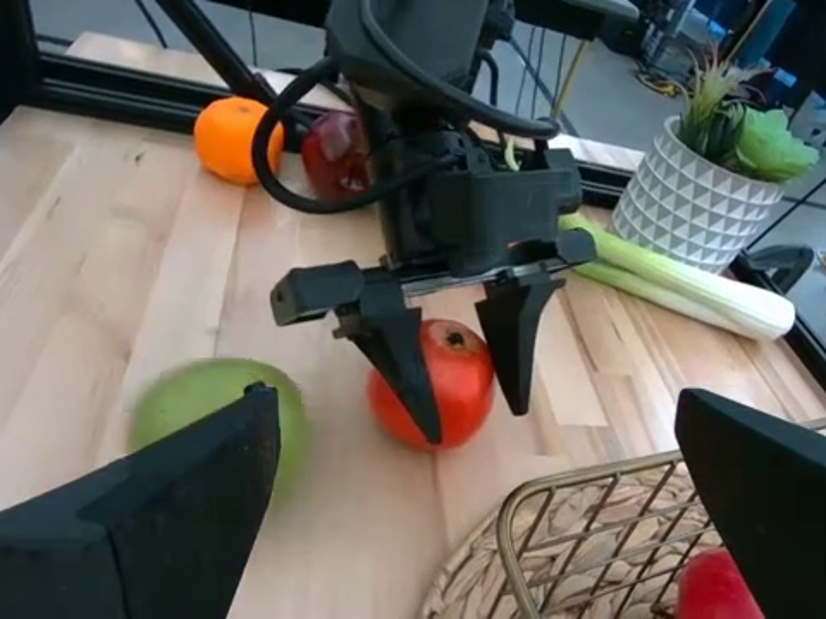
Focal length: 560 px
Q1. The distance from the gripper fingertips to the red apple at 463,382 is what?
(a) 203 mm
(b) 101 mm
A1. a

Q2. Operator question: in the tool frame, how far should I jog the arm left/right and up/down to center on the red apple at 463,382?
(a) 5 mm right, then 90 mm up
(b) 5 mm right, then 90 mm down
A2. b

